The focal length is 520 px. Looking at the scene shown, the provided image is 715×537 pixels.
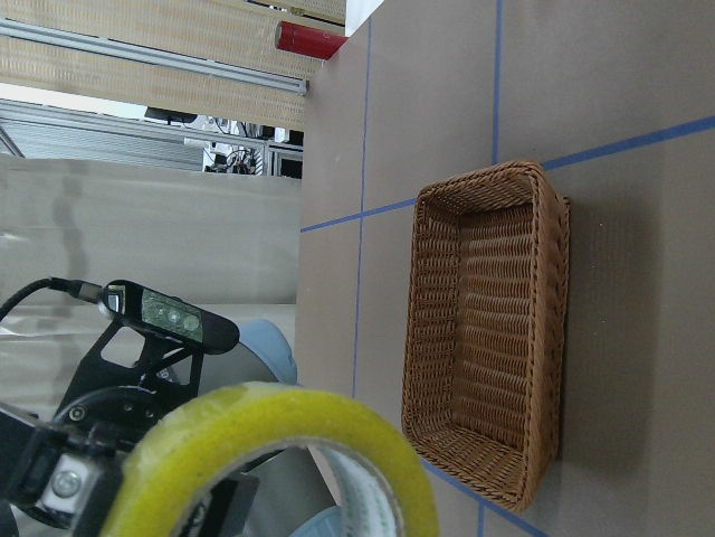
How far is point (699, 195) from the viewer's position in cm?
41.7

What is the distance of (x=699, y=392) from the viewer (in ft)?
1.353

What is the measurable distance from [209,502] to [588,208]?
0.457 metres

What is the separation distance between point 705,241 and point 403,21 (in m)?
0.670

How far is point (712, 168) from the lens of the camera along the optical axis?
410 millimetres

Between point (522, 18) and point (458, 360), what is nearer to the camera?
point (522, 18)

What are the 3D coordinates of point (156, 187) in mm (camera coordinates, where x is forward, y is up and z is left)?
(1856, 285, 723)

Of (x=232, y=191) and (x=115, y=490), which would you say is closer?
(x=115, y=490)

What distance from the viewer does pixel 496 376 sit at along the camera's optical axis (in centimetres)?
63.0

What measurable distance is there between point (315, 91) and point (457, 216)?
0.796 meters

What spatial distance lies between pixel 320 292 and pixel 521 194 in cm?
75.1

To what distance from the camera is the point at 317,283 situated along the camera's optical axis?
4.192ft

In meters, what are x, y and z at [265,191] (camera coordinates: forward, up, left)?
(2.009, 0.291, 0.360)

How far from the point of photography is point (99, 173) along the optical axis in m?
1.789

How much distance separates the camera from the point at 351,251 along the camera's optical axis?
42.94 inches

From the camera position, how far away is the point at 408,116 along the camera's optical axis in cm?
87.9

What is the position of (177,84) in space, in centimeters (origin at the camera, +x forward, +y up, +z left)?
(179.1, 63.3, 62.8)

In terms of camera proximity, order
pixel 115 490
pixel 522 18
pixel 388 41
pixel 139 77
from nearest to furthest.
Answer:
pixel 115 490, pixel 522 18, pixel 388 41, pixel 139 77

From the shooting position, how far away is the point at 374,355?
37.96 inches

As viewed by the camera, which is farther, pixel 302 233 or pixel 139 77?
pixel 139 77

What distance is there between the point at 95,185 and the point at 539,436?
5.694ft

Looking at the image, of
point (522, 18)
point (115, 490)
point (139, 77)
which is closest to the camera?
point (115, 490)

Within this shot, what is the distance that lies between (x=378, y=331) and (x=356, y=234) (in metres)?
0.218
